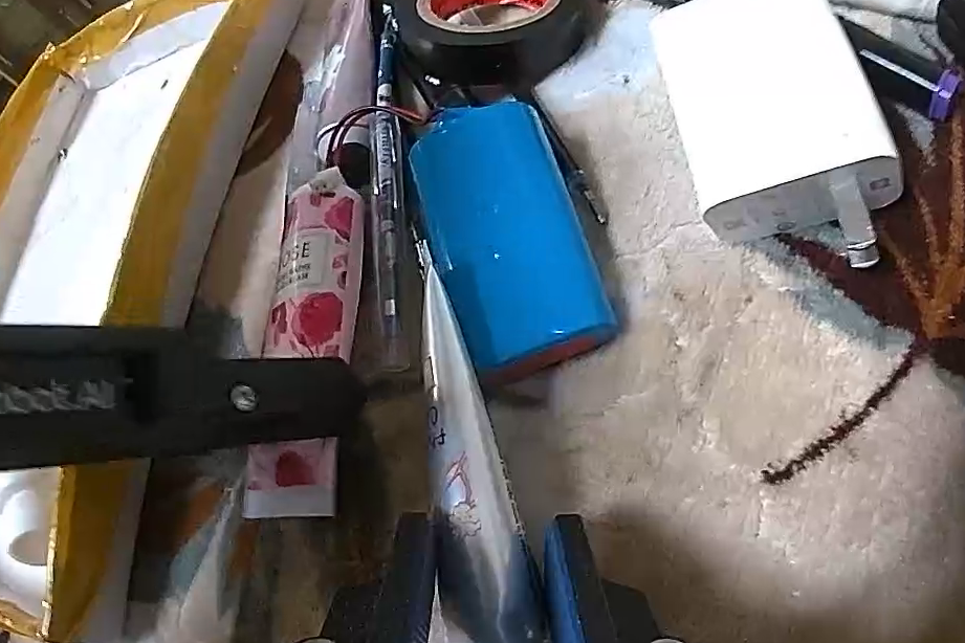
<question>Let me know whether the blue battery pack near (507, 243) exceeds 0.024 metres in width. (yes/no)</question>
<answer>yes</answer>
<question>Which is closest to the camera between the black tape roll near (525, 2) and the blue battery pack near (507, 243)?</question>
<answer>the blue battery pack</answer>
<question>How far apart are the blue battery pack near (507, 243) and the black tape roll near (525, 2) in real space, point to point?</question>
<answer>10.8 centimetres</answer>
